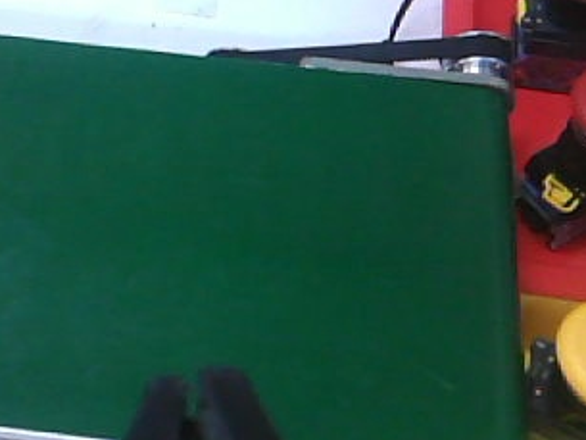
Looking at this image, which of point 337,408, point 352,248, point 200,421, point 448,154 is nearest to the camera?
point 200,421

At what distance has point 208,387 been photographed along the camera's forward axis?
0.107m

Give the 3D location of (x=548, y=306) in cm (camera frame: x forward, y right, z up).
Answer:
(35.8, 9.2, -3.1)

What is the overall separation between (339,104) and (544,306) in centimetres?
10.5

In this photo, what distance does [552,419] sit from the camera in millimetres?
328

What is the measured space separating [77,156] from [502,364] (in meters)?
0.155

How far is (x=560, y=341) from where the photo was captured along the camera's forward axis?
1.002 ft

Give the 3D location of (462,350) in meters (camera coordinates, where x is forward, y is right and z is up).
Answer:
(0.304, 0.052, -0.040)

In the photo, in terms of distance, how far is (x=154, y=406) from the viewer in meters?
0.102

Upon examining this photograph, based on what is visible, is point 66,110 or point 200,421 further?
point 66,110

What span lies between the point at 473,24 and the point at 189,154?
0.170m

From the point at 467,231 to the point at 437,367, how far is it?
0.050 meters

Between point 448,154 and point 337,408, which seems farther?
point 448,154

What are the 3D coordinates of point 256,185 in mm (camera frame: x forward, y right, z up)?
(325, -13, 12)

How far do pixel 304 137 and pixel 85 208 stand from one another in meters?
0.081

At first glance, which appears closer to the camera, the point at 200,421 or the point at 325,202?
the point at 200,421

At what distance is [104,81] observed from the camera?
0.338 meters

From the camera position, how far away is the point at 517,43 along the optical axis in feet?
1.393

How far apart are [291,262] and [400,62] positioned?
10.8 cm

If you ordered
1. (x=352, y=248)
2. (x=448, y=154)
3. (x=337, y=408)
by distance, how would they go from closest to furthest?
(x=337, y=408)
(x=352, y=248)
(x=448, y=154)

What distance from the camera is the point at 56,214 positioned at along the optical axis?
0.311 m

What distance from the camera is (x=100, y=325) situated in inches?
11.59

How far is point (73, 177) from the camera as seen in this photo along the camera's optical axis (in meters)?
0.318
